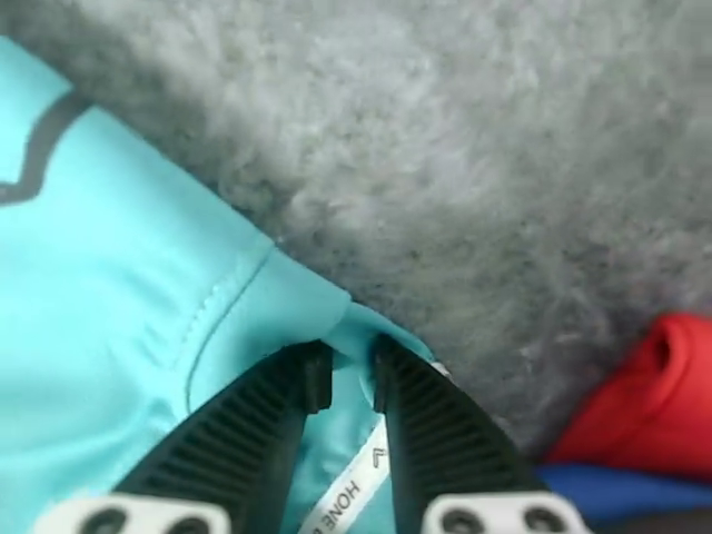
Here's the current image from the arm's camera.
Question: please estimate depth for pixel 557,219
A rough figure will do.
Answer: Pixel 557,219 sits about 11 centimetres away.

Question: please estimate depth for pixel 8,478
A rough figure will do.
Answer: Depth: 13 centimetres.

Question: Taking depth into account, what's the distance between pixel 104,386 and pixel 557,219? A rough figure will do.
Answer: I'd say 11 centimetres.

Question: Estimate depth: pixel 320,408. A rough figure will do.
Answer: Pixel 320,408 sits about 12 centimetres away.

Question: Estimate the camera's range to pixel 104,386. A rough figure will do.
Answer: It's about 12 centimetres away.

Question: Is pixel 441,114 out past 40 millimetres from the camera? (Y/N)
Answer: Y.

